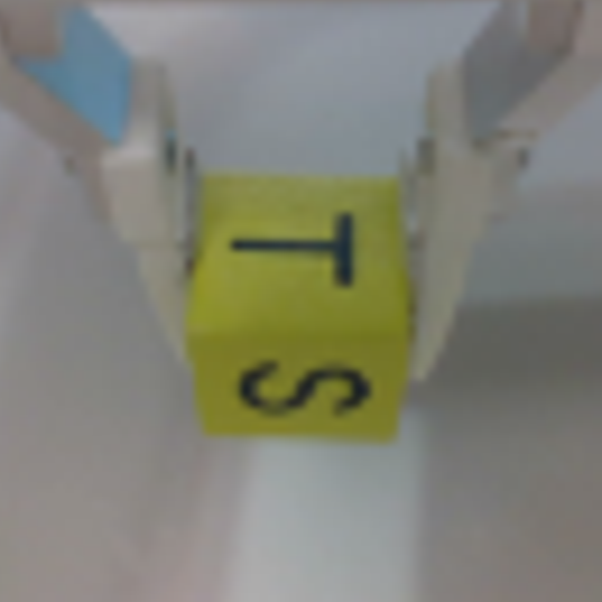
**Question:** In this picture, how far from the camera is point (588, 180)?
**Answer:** 0.304 metres

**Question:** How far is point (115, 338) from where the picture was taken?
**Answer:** 0.251 metres

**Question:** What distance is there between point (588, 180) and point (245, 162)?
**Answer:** 0.107 metres

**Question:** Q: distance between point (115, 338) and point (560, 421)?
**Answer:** 0.118 metres

